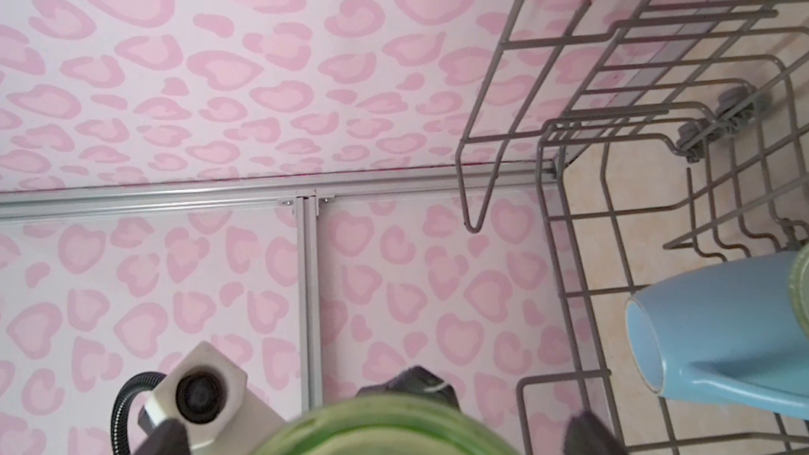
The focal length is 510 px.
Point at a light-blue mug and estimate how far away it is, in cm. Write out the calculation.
Location: (719, 342)
Edge pixels: (750, 404), (774, 254)
Size in pixels = sqrt((774 - 750)^2 + (404 - 254)^2) = 152 px
Physical size ≈ 9.0 cm
Depth = focal length * physical size / size in pixels = 510 * 9.0 / 152 = 30.2 cm
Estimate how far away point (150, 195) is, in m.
0.786
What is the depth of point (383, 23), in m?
0.484
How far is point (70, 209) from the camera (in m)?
0.775
